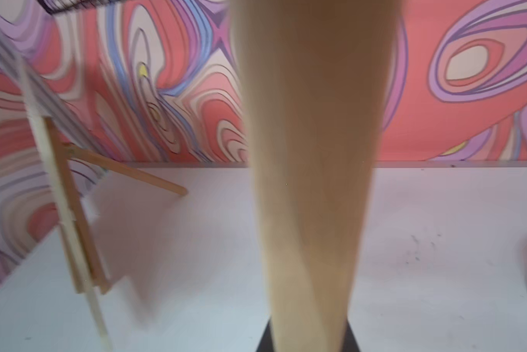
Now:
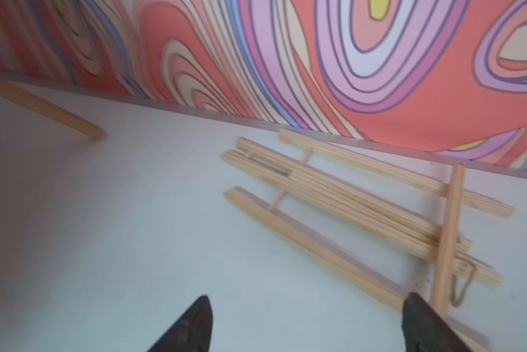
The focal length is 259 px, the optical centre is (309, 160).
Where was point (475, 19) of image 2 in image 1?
[418, 60]
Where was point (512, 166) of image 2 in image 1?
[502, 158]
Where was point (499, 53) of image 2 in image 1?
[446, 77]
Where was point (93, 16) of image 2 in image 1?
[174, 117]
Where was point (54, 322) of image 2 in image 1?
[171, 308]
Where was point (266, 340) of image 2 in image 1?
hidden
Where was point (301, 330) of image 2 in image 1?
hidden
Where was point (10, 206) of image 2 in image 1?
[140, 245]
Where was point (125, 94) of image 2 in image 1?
[196, 162]
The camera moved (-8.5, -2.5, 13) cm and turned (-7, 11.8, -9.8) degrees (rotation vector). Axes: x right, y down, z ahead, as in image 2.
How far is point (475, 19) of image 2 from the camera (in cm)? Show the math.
Same point in image 1: (418, 60)
Lens distortion: small, but non-square pixels can throw off triangulation
Estimated depth ≈ 32.4 cm
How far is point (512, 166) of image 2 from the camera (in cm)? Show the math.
Same point in image 1: (502, 158)
Lens distortion: small
With the camera's turn undone = (502, 158) rotated by (7, -11.8, 9.8) degrees = (430, 153)
Parallax in x = 430 − 512 = -82 px
Pixels from centre = 430 − 309 = 121 px
Depth = (focal length × move right − pixels from centre × move ahead) ÷ parallax = (259 × (-8.5) − 121 × 13) ÷ (-82) = (-2201.5 − 1573) ÷ (-82) = -3774.5 ÷ (-82) = 46.0 cm
